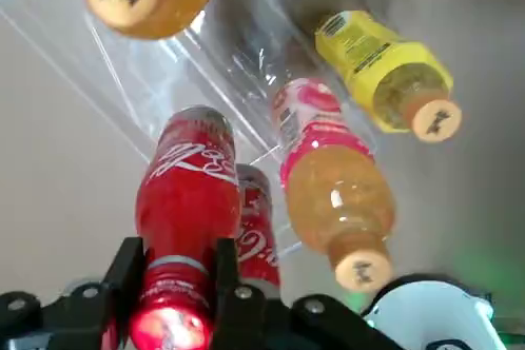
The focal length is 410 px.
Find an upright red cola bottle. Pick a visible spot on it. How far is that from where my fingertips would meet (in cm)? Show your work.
Where the fingertips would meet: at (180, 258), depth ≈ 15.6 cm
Upright red cola bottle: at (191, 193), depth ≈ 17.2 cm
Ahead = object depth − fingertip depth = 17.2 − 15.6 = 1.6 cm
Right of the fingertips ≈ 0.4 cm
Down from the fingertips ≈ -2.2 cm
Total distance = √(ahead² + right² + down²) = √(1.6² + 0.4² + (-2.2)²) = 2.7 cm
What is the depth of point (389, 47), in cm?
29.4
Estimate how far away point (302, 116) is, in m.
0.323
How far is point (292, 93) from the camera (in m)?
0.364
